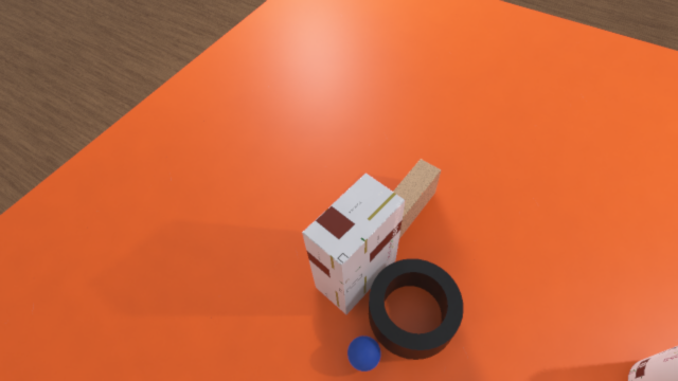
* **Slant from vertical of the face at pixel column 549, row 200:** 90°
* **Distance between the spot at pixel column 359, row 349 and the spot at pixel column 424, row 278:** 122 millimetres
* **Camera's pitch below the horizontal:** 56°
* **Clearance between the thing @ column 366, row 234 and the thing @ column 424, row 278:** 6 millimetres
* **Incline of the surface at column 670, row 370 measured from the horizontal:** 90°
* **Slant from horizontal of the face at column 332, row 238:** 0°
